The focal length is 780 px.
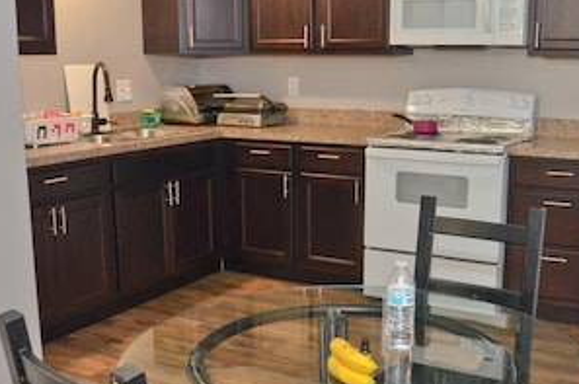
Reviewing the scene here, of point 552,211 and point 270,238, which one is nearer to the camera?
point 552,211

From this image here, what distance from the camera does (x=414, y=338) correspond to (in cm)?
202

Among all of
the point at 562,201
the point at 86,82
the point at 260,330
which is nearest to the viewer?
the point at 260,330

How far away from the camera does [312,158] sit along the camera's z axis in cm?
442

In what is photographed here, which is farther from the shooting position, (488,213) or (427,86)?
(427,86)

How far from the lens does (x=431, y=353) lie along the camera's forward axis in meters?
1.94

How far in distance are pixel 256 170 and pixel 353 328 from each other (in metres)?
2.53

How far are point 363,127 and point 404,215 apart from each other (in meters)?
0.94

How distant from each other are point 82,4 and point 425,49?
1981mm

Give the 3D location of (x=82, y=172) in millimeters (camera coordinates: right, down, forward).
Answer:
(-971, -90, 3724)

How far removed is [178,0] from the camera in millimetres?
4664

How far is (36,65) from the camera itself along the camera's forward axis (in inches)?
164

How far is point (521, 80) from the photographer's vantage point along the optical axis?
14.4 feet

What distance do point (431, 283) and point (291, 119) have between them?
9.38 feet

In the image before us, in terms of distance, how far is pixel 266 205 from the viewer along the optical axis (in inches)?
182

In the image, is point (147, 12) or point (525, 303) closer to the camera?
point (525, 303)

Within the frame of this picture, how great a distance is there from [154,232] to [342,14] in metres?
1.65

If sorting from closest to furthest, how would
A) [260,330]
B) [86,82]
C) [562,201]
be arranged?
[260,330] → [562,201] → [86,82]

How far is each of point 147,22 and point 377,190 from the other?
5.96ft

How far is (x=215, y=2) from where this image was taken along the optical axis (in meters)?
4.79

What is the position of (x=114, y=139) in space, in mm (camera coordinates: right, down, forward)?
(-920, -274, 4157)

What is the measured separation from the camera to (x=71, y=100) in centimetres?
439

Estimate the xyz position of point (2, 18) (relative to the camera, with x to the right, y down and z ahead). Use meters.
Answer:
(-1.03, -0.63, 2.89)
